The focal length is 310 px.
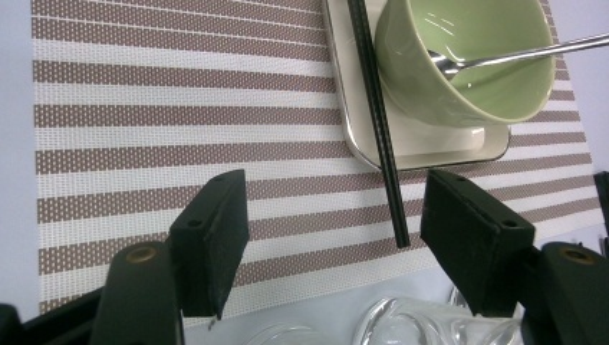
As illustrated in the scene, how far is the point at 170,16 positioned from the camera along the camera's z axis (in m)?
0.180

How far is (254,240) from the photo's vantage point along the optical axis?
0.176 meters

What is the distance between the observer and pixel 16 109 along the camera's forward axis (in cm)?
14.5

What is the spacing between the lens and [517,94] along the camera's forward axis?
208mm

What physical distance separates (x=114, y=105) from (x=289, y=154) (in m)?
0.098

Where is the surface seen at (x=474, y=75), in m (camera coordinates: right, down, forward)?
(0.130, -0.075, 0.238)

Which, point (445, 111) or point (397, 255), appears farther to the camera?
point (397, 255)

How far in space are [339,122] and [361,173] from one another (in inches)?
1.46

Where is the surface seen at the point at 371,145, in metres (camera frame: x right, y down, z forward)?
(0.044, -0.018, 0.208)

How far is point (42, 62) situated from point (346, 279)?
0.201 m

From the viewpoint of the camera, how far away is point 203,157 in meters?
0.173

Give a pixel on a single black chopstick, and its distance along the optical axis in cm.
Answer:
(377, 114), 19.7 cm

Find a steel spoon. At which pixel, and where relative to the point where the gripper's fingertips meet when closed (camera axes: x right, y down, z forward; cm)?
(517,56), offset (13.6, -8.7, 9.8)

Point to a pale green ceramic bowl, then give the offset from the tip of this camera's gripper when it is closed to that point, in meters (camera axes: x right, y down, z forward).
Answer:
[466, 58], offset (0.113, -0.095, 0.122)

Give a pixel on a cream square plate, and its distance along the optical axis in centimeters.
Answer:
(431, 144), 23.6 centimeters

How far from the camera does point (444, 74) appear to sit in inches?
8.22

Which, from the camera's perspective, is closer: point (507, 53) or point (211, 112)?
point (211, 112)

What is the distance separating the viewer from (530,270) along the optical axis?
0.068 metres

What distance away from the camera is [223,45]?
0.622ft

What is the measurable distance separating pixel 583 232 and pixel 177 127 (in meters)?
0.368

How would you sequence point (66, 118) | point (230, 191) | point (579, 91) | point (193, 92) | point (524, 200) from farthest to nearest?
point (579, 91), point (524, 200), point (193, 92), point (66, 118), point (230, 191)
